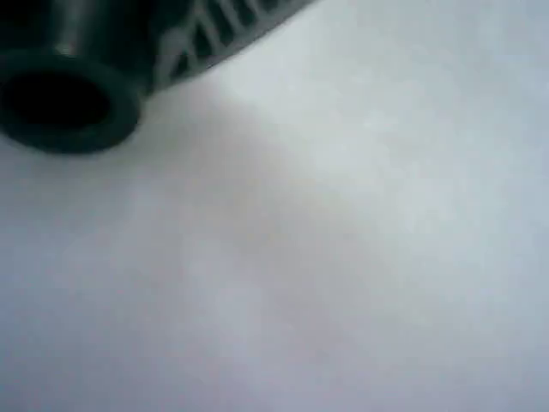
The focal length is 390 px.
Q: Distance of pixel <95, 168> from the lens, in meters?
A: 0.134
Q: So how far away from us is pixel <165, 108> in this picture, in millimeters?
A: 122
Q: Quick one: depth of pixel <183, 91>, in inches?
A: 4.7
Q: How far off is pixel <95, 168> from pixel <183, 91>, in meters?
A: 0.043
